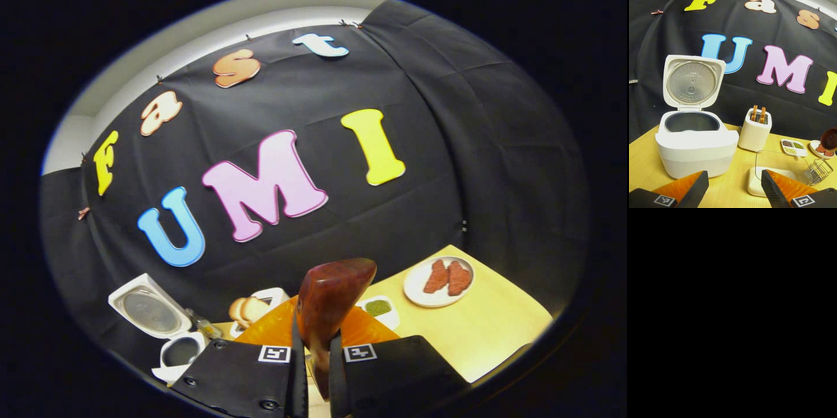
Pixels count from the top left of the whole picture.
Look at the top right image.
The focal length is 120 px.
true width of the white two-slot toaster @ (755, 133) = 12 centimeters
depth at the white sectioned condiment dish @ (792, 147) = 61 centimeters
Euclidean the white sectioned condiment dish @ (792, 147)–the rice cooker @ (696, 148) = 56 centimeters
